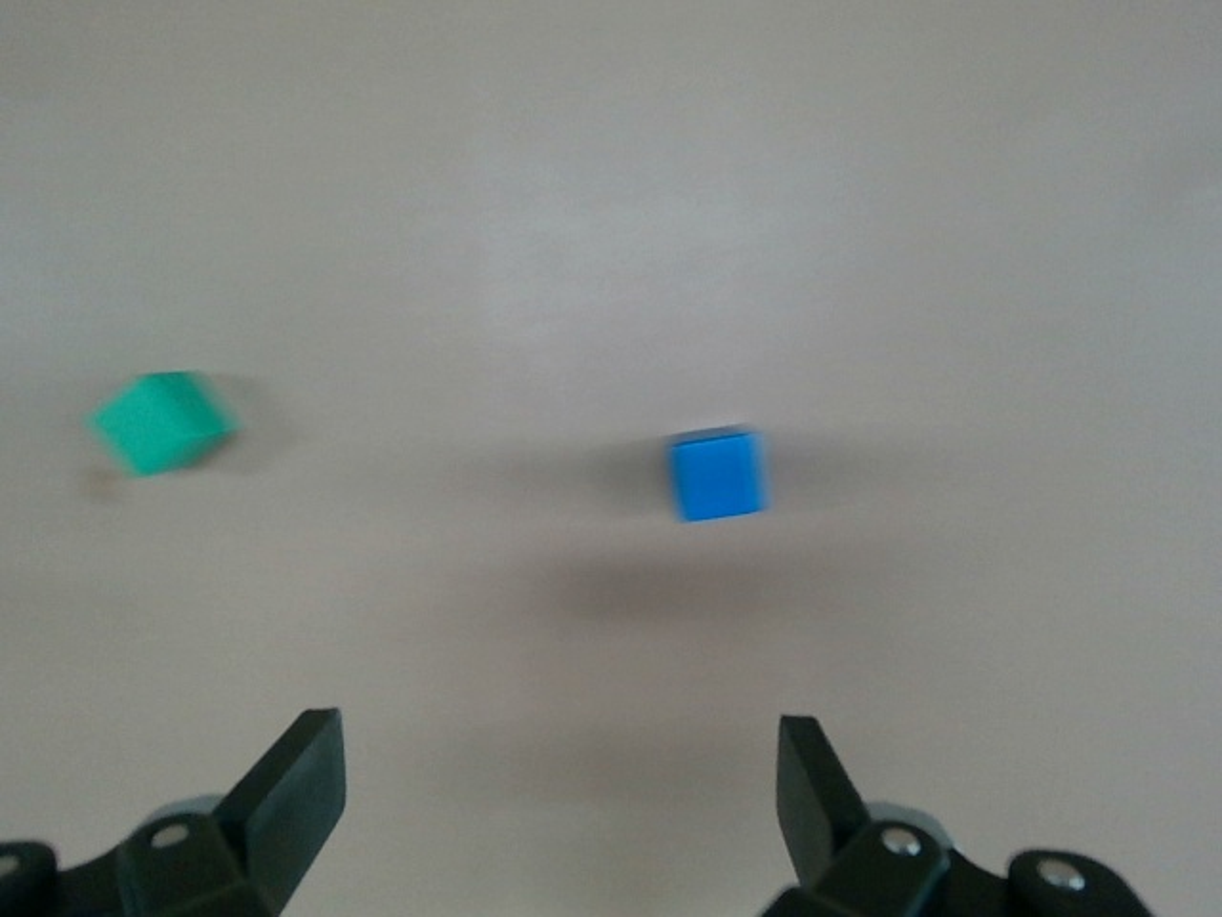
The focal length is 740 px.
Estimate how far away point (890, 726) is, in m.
0.53
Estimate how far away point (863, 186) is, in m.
0.46
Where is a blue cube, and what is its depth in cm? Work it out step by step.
Position in the image: (715, 463)
Endpoints: (673, 478), (763, 470)
Apparent span = sqrt((763 - 673)^2 + (478 - 470)^2) = 90 px
Actual span ≈ 5.4 cm
Depth = focal length * actual span / apparent span = 740 * 5.4 / 90 = 44.4 cm
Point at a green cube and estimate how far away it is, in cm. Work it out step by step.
Position in the image: (167, 419)
Endpoints: (117, 458), (210, 387)
Apparent span = sqrt((210 - 117)^2 + (458 - 387)^2) = 117 px
Actual span ≈ 7.3 cm
Depth = focal length * actual span / apparent span = 740 * 7.3 / 117 = 46.2 cm
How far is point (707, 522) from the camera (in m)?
0.51
